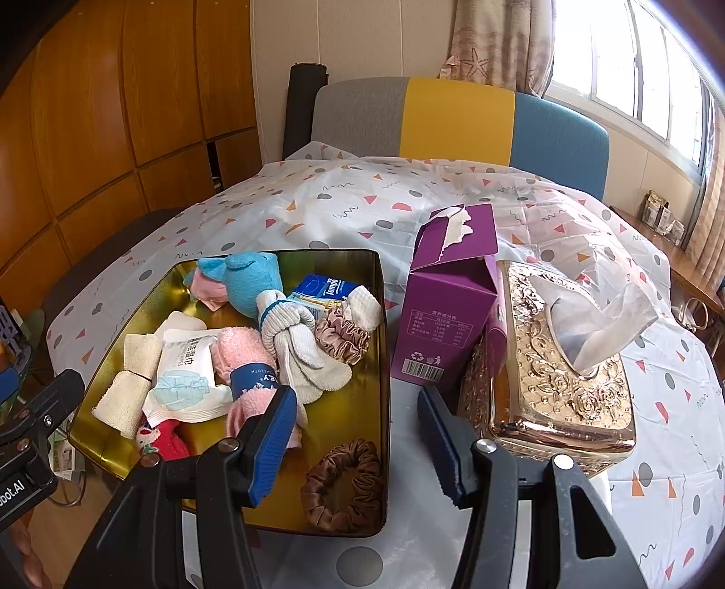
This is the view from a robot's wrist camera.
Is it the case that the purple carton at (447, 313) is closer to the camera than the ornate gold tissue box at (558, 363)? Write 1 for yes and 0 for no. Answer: 0
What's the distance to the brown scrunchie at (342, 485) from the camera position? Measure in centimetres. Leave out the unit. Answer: 17
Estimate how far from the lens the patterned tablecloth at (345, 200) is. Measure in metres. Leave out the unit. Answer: 0.51
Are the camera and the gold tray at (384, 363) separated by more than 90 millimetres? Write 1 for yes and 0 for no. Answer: 1
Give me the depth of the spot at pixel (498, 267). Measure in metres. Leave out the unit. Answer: 0.21
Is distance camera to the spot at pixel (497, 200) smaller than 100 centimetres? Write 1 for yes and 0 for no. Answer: 1
